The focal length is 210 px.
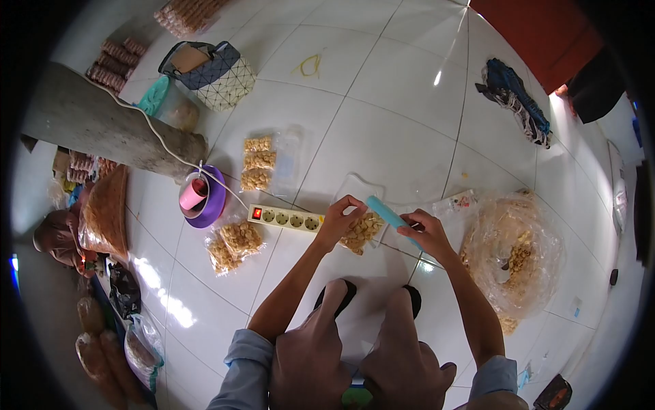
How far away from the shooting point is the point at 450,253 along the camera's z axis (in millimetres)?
320

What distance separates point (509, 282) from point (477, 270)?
0.218 metres

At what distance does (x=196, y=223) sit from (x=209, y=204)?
93 mm

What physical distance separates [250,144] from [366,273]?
1.771 feet

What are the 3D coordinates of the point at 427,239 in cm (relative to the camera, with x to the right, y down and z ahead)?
(17.0, 4.6, 33.9)

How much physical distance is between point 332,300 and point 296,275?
98mm

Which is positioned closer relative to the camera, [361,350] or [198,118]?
[361,350]

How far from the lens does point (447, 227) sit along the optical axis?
530 millimetres

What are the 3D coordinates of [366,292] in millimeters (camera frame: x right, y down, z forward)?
(102, 223, 556)

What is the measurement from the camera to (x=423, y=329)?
20.30 inches

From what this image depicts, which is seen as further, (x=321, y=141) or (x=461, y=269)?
(x=321, y=141)

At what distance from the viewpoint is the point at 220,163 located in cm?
65.5

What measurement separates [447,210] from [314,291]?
43.6cm

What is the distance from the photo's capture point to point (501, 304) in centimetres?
38.7

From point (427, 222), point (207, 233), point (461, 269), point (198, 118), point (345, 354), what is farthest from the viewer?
point (198, 118)

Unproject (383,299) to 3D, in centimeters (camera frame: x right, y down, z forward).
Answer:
(15.3, 24.8, 55.5)

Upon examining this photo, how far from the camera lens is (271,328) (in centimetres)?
29.4

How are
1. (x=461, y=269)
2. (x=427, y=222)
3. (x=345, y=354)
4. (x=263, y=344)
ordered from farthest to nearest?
(x=345, y=354)
(x=427, y=222)
(x=461, y=269)
(x=263, y=344)

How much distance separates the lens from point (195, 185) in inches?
23.06

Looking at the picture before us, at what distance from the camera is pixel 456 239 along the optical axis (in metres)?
0.533

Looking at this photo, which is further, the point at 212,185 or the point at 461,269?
the point at 212,185

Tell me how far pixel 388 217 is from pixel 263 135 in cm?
49.3

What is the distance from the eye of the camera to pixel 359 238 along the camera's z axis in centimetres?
40.6
